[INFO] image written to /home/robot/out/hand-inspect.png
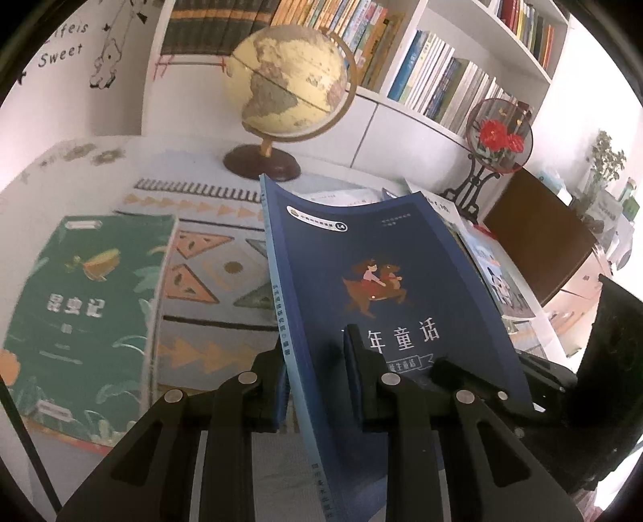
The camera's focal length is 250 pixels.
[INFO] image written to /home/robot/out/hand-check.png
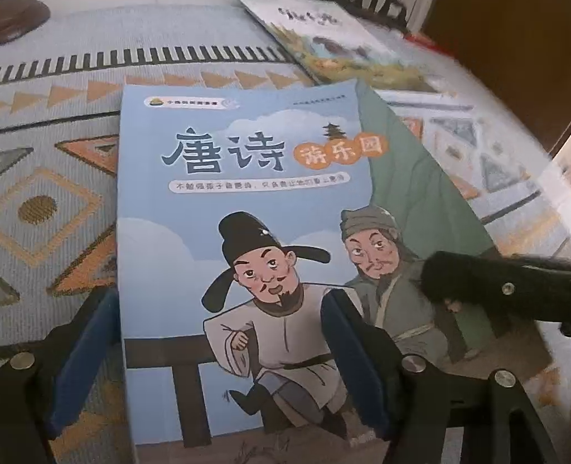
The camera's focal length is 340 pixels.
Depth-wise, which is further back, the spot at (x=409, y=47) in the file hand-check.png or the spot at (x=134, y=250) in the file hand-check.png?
Comparing how far the spot at (x=409, y=47) in the file hand-check.png and the spot at (x=134, y=250) in the file hand-check.png are from the camera, the farther is the spot at (x=409, y=47) in the file hand-check.png.

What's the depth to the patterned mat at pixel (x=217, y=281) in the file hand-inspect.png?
Measured from the camera, the patterned mat at pixel (x=217, y=281) in the file hand-inspect.png is 21.6 centimeters away.

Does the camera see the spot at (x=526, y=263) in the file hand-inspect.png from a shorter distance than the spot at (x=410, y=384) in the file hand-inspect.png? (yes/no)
no

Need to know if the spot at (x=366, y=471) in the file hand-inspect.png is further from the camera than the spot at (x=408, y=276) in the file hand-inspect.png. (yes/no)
no

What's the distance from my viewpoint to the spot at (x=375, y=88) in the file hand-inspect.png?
The spot at (x=375, y=88) in the file hand-inspect.png sits 42.3 centimeters from the camera.

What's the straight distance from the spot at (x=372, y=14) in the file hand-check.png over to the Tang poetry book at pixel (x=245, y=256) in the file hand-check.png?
The distance from the spot at (x=372, y=14) in the file hand-check.png to the Tang poetry book at pixel (x=245, y=256) in the file hand-check.png is 49.6 centimeters.

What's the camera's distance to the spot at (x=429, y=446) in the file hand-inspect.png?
In camera coordinates, the spot at (x=429, y=446) in the file hand-inspect.png has a depth of 4.7 centimeters.

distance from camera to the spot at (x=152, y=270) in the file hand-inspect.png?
The z-distance from the camera to the spot at (x=152, y=270) in the file hand-inspect.png is 17.5 centimeters.

